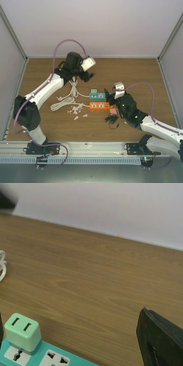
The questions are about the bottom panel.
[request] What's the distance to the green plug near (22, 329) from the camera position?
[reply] 24.9 cm.
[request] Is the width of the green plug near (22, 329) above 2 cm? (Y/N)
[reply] Y.
